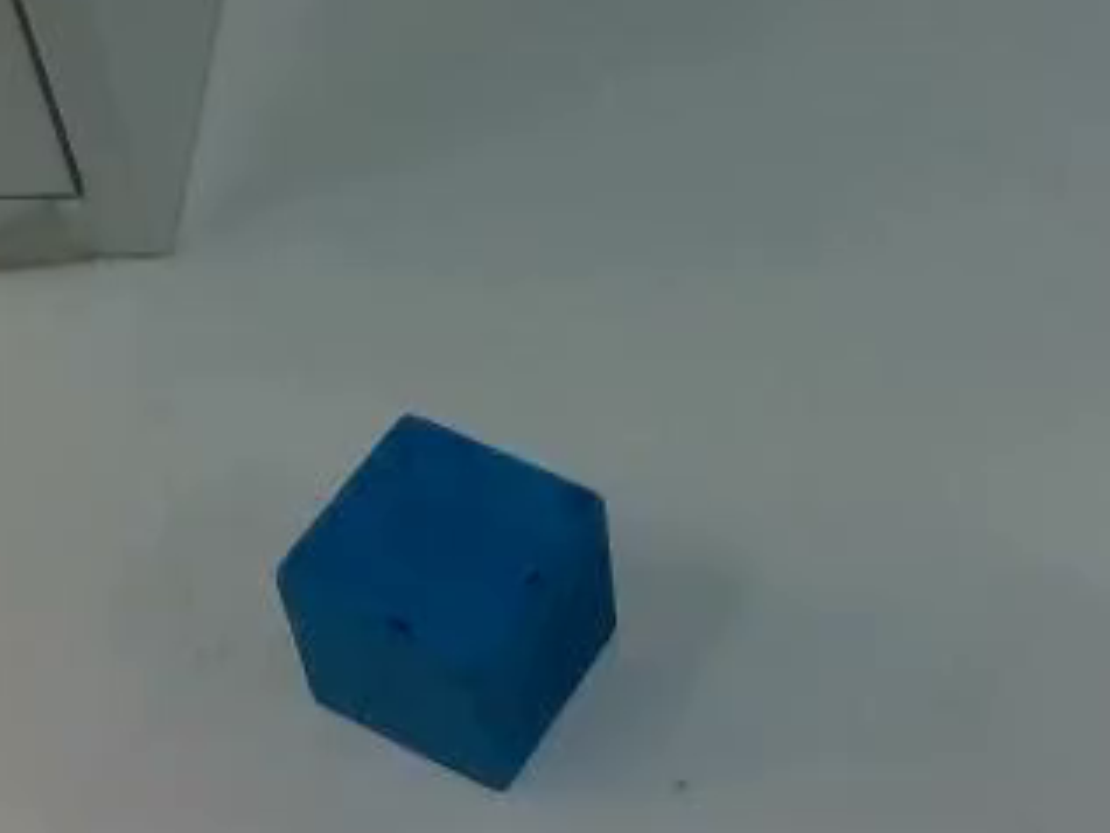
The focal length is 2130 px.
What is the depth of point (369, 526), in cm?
43.2
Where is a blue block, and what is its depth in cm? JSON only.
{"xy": [442, 589], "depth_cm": 42.0}
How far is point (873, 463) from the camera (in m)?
0.499
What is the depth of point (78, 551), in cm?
49.7
